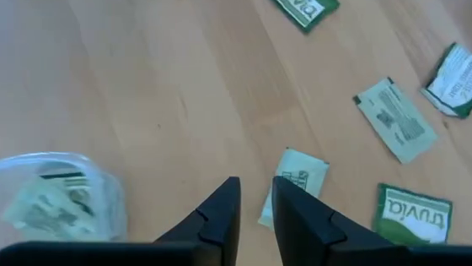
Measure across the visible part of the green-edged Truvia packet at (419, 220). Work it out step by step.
Actual size ~ 5.2 cm
Edge pixels: (376, 210), (449, 228)
Size in the image = sqrt((449 - 376)**2 + (228 - 210)**2) = 75 px
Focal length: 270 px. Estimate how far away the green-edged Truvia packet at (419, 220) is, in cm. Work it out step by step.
Depth = focal length * actual size / size in the image = 270 * 5.2 / 75 = 18.7 cm
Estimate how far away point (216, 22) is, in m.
0.224
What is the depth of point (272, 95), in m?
0.213
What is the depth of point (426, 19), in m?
0.217
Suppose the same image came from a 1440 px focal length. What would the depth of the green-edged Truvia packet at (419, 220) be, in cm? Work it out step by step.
Depth = focal length * actual size / size in the image = 1440 * 5.2 / 75 = 99.8 cm
